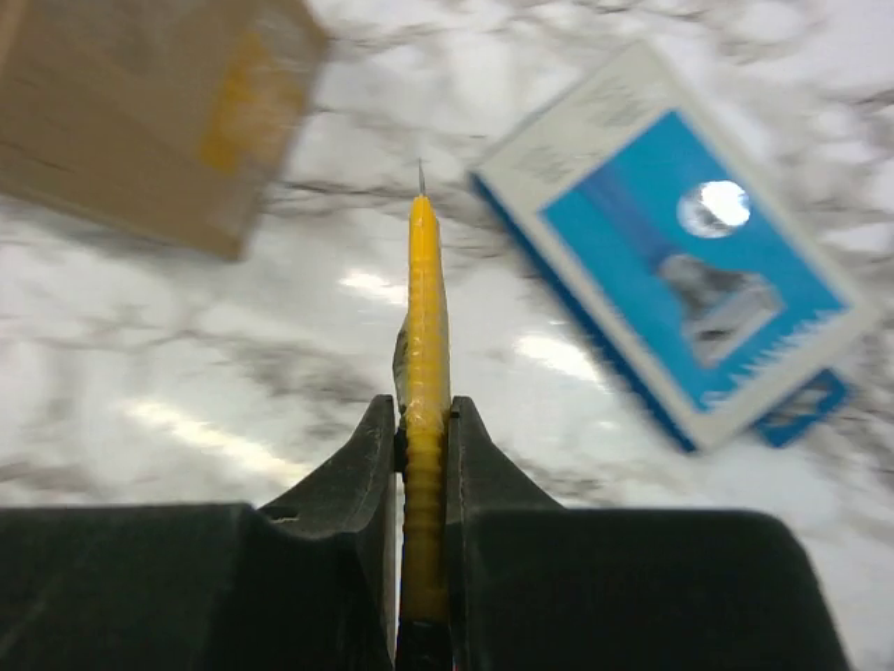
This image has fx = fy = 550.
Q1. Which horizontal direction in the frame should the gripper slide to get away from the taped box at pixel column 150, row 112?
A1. right

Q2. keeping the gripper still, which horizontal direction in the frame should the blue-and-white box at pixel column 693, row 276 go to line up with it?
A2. left

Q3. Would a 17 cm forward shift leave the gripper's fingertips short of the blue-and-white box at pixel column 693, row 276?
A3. No.

